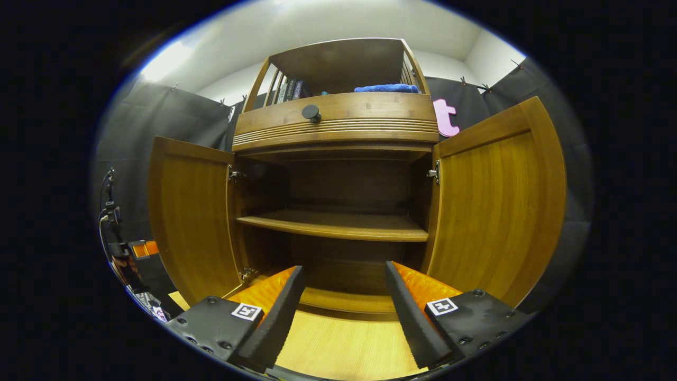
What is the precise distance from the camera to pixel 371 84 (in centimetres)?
68.1

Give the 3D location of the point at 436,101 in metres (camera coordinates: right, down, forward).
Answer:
(0.608, -0.662, 0.788)

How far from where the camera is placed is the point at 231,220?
17.63 inches

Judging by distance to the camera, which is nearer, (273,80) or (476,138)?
(476,138)

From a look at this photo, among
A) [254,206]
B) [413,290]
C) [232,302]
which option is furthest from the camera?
[254,206]

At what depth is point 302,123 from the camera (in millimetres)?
386

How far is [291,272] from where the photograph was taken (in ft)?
0.431

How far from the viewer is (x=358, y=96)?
358 mm

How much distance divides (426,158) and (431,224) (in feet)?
0.642

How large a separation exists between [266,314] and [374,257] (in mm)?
782

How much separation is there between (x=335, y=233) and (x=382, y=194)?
41.3cm

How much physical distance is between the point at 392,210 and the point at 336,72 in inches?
31.30

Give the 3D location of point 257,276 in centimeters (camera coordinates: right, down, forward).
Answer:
(-32.8, 37.0, 54.7)

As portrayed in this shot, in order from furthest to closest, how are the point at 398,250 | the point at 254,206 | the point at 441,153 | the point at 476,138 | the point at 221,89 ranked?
the point at 221,89
the point at 398,250
the point at 254,206
the point at 441,153
the point at 476,138

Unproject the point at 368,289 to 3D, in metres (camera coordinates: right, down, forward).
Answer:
(0.113, 0.413, 0.550)

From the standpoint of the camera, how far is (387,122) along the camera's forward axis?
1.112 feet

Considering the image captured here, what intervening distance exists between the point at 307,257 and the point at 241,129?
2.427ft

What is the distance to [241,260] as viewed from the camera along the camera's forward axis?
1.566 ft

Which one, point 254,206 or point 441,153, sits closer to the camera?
point 441,153

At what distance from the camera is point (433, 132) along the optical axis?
0.314 metres

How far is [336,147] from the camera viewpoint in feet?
1.259

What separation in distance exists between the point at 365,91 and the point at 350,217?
1.535ft

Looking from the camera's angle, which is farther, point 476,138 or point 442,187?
point 442,187
